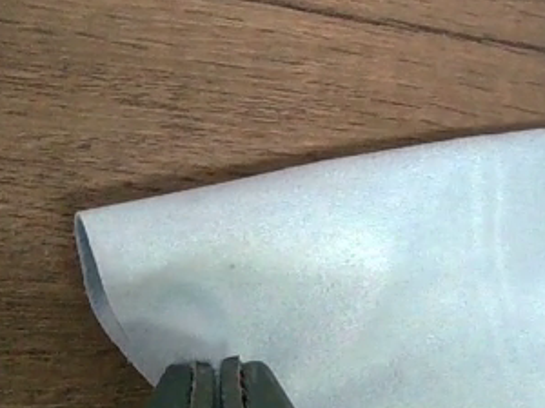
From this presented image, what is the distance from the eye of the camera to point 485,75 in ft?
0.435

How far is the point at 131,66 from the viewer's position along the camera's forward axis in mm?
106

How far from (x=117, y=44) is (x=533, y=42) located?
0.265ft

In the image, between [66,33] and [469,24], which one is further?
[469,24]

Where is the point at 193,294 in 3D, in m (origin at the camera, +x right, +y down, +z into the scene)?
(-0.011, 0.013, 0.101)

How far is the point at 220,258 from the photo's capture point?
103 mm

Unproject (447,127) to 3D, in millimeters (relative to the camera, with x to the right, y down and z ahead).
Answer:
(31, -14, 127)

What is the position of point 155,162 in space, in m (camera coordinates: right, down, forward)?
(-0.018, -0.006, 0.105)

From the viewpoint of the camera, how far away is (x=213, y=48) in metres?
0.112

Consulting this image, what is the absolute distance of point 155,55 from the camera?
108 millimetres

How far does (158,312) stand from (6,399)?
23mm

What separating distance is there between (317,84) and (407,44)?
2.1cm

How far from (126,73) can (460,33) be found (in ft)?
0.209

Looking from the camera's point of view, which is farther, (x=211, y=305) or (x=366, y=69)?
(x=366, y=69)

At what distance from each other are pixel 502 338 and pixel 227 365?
5.1cm

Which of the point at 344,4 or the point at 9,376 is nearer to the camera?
the point at 9,376

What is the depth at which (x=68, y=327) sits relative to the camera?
0.096m

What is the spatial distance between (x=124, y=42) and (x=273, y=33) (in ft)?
0.083

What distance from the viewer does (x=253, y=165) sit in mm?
111

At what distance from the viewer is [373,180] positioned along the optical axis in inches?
4.56

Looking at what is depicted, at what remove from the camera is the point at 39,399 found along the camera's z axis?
93mm
